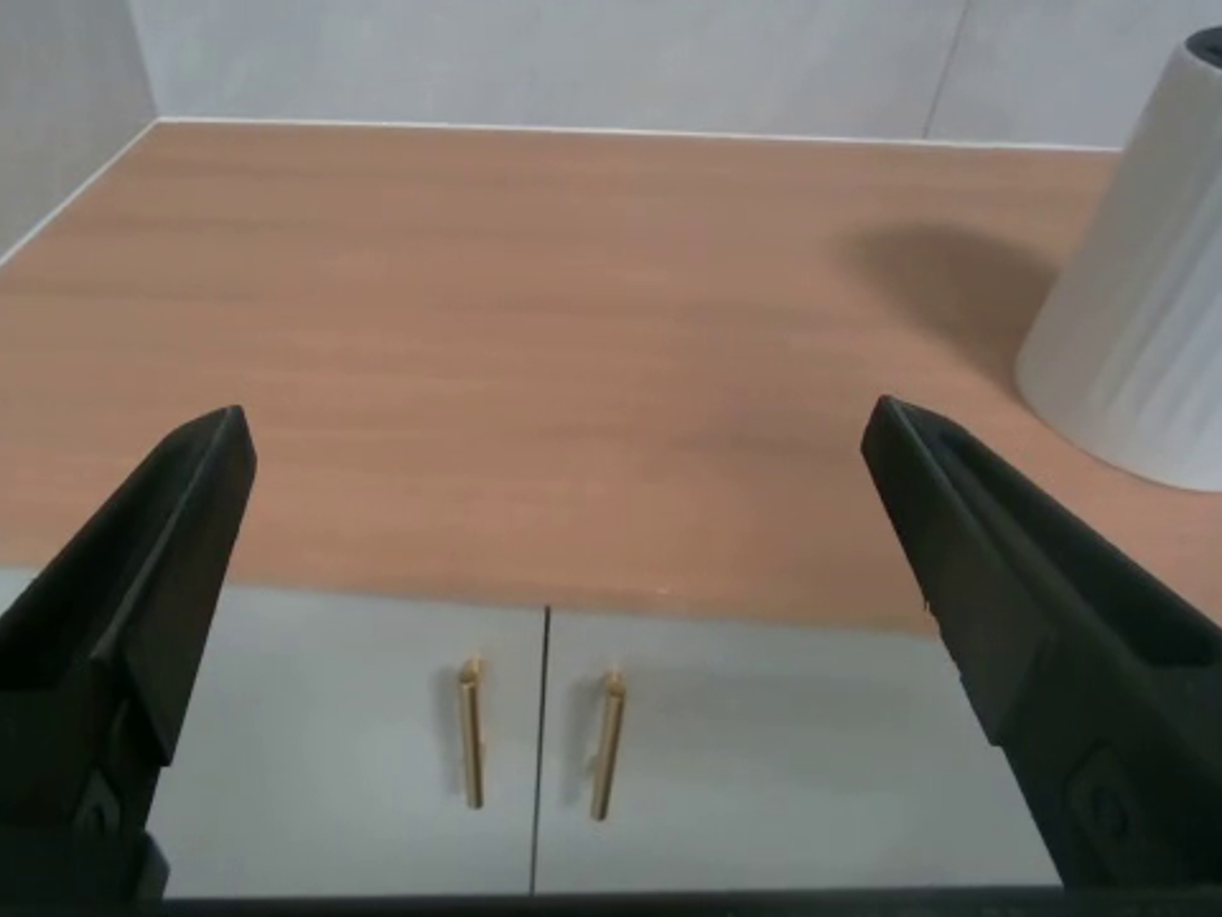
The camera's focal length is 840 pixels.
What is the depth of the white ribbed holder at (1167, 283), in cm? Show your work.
Physical size ~ 21.1 cm
Edges: (1167, 64), (1167, 485)
Size in pixels = 485 - 64 = 421 px
Distance from the camera = focal length * physical size / size in pixels = 840 * 21.1 / 421 = 42.1 cm
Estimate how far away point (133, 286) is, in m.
0.582
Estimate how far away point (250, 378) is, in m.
0.499
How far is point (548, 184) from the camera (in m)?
0.701
